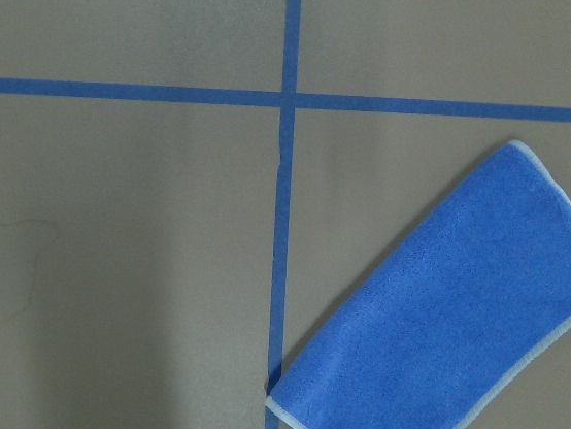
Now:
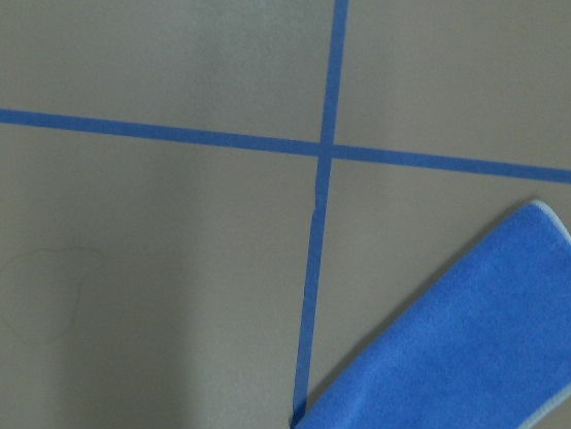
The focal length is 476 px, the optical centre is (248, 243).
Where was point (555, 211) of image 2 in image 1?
[533, 151]
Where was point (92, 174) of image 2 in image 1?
[39, 140]
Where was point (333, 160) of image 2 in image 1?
[296, 110]
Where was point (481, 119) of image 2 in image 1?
[453, 56]
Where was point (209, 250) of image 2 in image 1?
[171, 213]
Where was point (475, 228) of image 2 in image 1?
[450, 174]
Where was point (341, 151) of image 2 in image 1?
[305, 99]
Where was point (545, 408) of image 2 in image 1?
[529, 357]
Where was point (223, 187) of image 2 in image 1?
[180, 145]
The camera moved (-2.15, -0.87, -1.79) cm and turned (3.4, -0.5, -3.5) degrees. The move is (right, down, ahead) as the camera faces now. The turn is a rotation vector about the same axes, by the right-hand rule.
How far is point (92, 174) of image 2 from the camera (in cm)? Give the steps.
In image 1: (39, 140)
Lens distortion: small
With the camera's turn undone = (39, 140) rotated by (-3.4, 0.5, 3.5) degrees = (52, 157)
Disparity in x = 52 − 92 = -40 px
Pixels from centre = 52 − 248 = -196 px
Depth = (focal length × move right − pixels from centre × move ahead) / disparity = (476 × (-2.15) − (-196) × (-1.79)) / (-40) = (-1023.4 − 350.84) / (-40) = -1374.24 / (-40) = 34.4 cm
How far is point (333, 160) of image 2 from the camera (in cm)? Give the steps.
In image 1: (296, 110)
Lens distortion: small
With the camera's turn undone = (296, 110) rotated by (-3.4, 0.5, 3.5) degrees = (307, 143)
Disparity in x = 307 − 333 = -26 px
Pixels from centre = 307 − 248 = 59 px
Depth = (focal length × move right − pixels from centre × move ahead) / disparity = (476 × (-2.15) − 59 × (-1.79)) / (-26) = (-1023.4 − (-105.61)) / (-26) = -917.79 / (-26) = 35.3 cm
